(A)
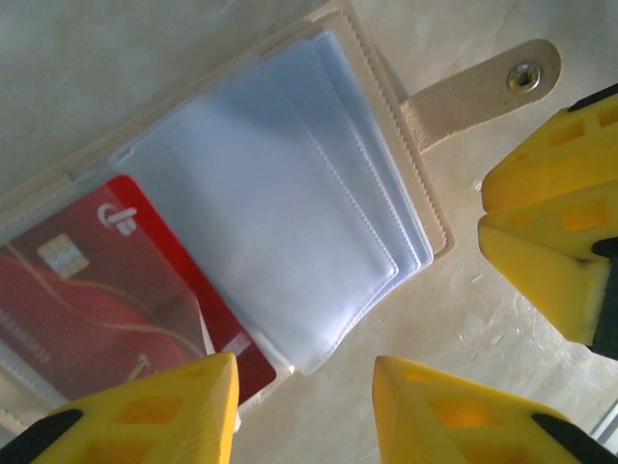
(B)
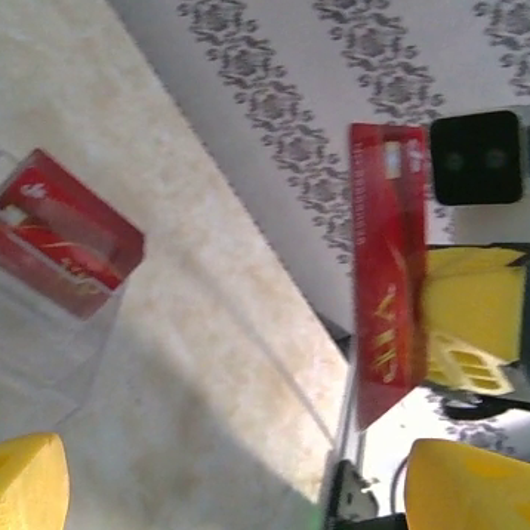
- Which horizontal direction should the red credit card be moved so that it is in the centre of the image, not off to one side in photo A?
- right
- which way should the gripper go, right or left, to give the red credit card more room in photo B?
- left
